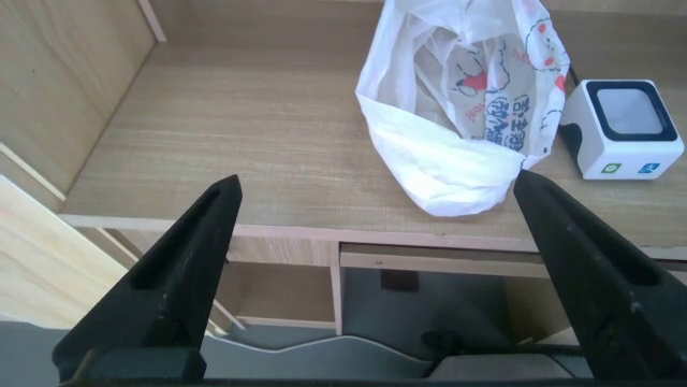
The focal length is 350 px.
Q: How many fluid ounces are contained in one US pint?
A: 16 fluid ounces
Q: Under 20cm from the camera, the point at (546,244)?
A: Yes.
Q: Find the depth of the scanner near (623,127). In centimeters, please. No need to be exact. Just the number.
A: 40
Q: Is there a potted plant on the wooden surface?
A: No, there is not.
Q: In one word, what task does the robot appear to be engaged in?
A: Bagging
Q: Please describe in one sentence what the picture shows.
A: Two black gripper fingers extend toward a wooden desk on which an open white plastic bag with printed designs stands beside a small white box-shaped device with a dark-framed top.
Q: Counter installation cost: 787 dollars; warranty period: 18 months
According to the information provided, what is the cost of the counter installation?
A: The counter installation costs 787 dollars.
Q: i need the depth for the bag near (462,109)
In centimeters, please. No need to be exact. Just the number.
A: 47
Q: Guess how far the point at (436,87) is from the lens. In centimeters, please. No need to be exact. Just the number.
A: 50
